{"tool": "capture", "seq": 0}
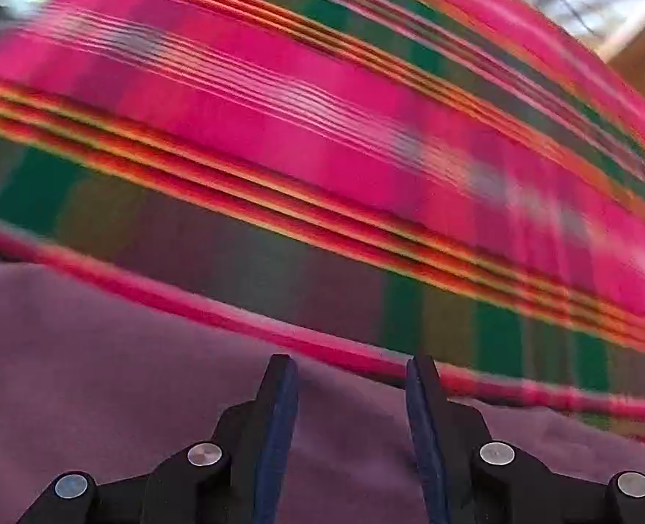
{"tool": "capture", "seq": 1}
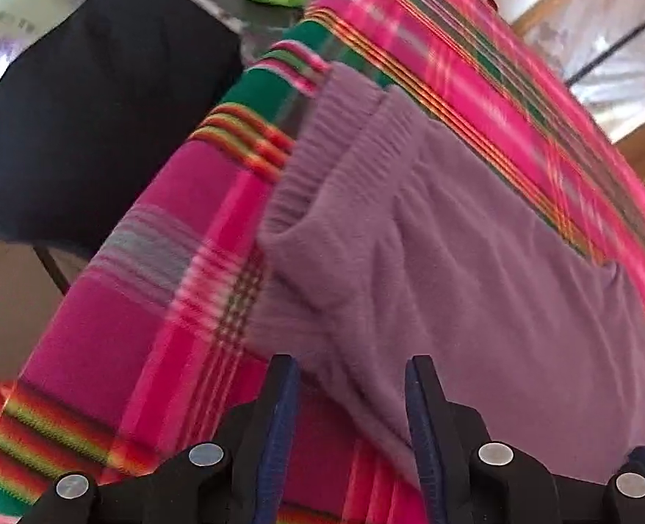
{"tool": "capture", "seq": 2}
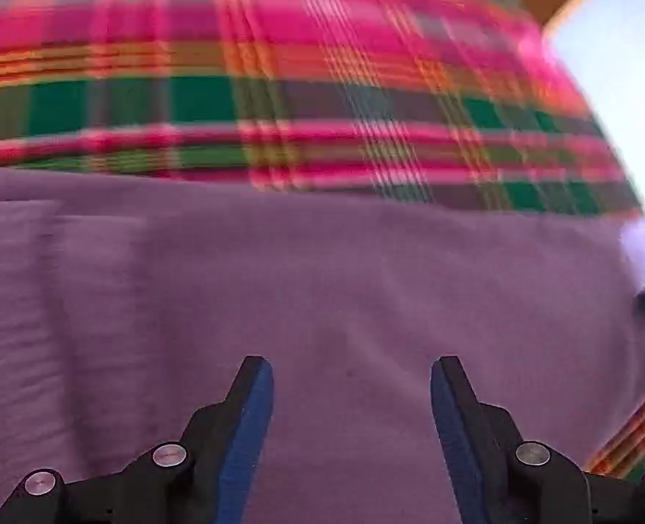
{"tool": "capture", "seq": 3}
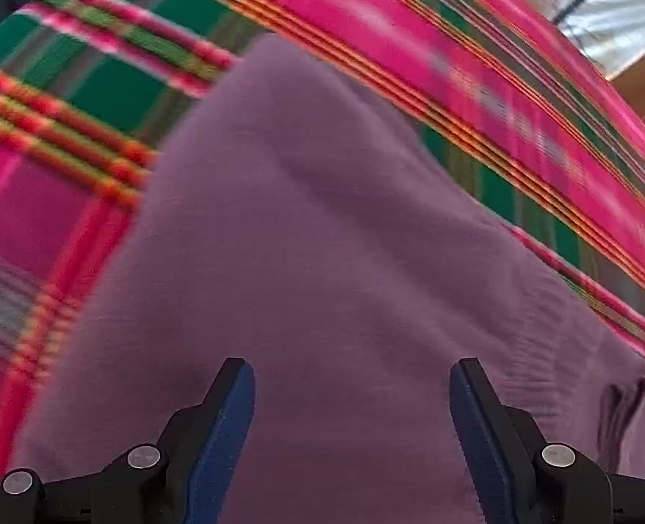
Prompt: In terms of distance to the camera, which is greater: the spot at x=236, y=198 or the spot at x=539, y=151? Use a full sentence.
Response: Between the spot at x=236, y=198 and the spot at x=539, y=151, the more distant from the lens is the spot at x=539, y=151.

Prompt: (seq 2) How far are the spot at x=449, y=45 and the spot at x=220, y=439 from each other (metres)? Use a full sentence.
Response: The distance separating the spot at x=449, y=45 and the spot at x=220, y=439 is roughly 0.323 metres.

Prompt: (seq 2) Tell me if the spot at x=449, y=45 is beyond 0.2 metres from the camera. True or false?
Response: true

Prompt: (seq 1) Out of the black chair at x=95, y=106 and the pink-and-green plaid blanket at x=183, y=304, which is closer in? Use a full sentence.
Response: Comparing the black chair at x=95, y=106 and the pink-and-green plaid blanket at x=183, y=304, the smaller distance from the camera belongs to the pink-and-green plaid blanket.

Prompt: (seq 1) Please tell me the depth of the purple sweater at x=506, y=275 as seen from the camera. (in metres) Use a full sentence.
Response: The purple sweater at x=506, y=275 has a depth from the camera of 0.224 metres.

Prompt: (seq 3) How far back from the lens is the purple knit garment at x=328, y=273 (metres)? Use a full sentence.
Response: The camera is separated from the purple knit garment at x=328, y=273 by 0.156 metres.

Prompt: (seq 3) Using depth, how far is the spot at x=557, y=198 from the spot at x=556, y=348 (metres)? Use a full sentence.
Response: From the spot at x=557, y=198 to the spot at x=556, y=348 it is 0.174 metres.

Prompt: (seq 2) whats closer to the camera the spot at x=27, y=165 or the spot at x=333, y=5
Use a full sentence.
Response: From the camera's viewpoint, the closer of the spot at x=27, y=165 and the spot at x=333, y=5 is the spot at x=27, y=165.

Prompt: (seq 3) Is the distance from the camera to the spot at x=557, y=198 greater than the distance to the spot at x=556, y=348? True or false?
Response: true

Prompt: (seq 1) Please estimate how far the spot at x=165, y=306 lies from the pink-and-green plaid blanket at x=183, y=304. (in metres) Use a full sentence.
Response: distance from the spot at x=165, y=306 to the pink-and-green plaid blanket at x=183, y=304 is roughly 0.006 metres

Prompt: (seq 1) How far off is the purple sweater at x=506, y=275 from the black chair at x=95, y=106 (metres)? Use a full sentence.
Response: The purple sweater at x=506, y=275 lies at a distance from the black chair at x=95, y=106 of about 0.268 metres.

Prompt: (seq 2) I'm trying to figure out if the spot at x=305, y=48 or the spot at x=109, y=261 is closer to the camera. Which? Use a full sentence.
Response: Comparing how far the spot at x=305, y=48 and the spot at x=109, y=261 are from the camera, the nearer is the spot at x=109, y=261.

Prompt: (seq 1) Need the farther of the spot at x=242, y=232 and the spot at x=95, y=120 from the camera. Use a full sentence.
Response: Between the spot at x=95, y=120 and the spot at x=242, y=232, the one that lies farther from the camera is the spot at x=95, y=120.

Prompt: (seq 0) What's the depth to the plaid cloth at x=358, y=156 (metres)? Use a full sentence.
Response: Measured from the camera, the plaid cloth at x=358, y=156 is 0.223 metres away.

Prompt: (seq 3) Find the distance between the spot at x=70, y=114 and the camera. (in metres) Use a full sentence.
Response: The distance between the lens and the spot at x=70, y=114 is 0.161 metres.

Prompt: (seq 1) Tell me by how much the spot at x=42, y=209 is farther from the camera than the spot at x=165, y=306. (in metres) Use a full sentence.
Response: The extra depth of the spot at x=42, y=209 over the spot at x=165, y=306 is 0.100 metres.

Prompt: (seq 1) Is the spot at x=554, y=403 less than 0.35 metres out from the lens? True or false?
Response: true

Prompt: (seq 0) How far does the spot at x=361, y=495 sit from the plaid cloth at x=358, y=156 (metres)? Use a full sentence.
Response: The distance separating the plaid cloth at x=358, y=156 and the spot at x=361, y=495 is roughly 0.157 metres.

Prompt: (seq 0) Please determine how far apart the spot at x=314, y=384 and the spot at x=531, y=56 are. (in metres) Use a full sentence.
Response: The distance separating the spot at x=314, y=384 and the spot at x=531, y=56 is roughly 0.397 metres.

